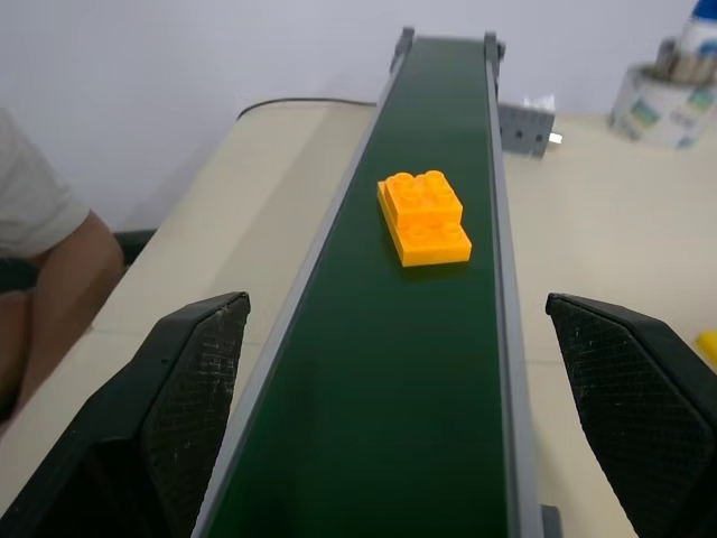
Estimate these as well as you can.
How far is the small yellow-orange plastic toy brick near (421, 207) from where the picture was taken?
Roughly 201 mm from the viewpoint.
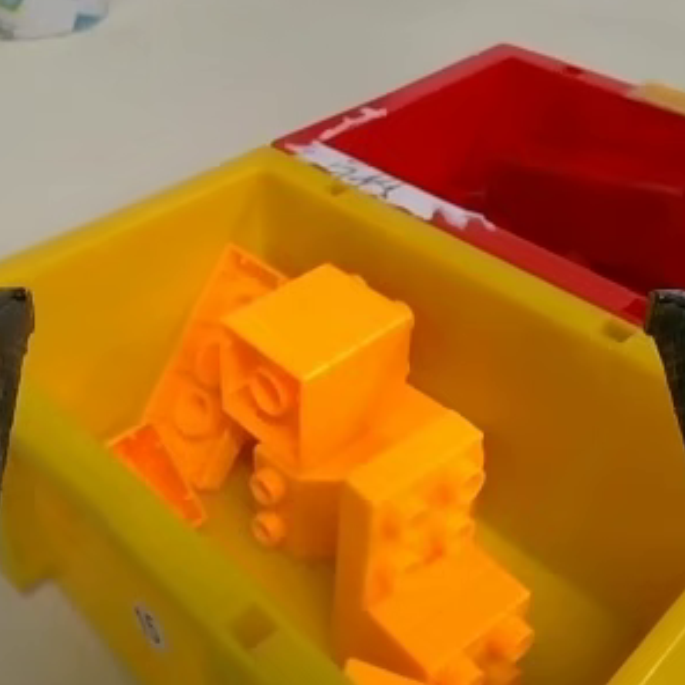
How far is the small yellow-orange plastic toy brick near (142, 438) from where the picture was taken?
Roughly 246 mm from the viewpoint.
